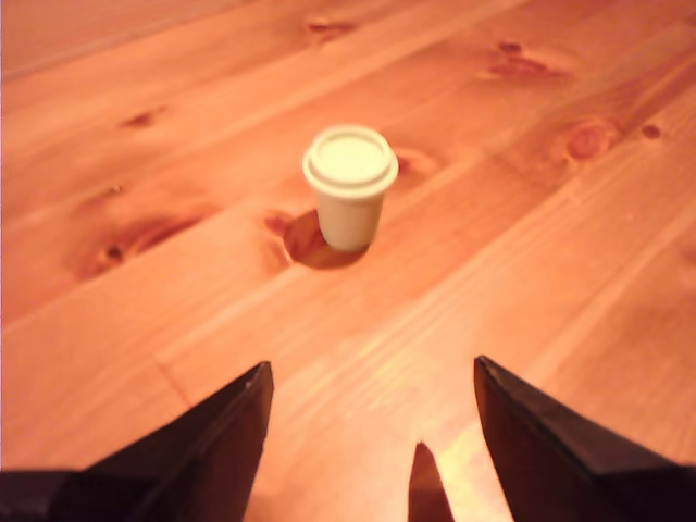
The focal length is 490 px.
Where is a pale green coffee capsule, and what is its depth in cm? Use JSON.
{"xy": [349, 187], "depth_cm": 17.9}
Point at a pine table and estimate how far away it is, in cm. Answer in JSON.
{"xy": [566, 272], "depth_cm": 20.6}
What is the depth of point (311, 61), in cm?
31.1
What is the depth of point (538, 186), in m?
0.240
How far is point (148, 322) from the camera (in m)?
0.185
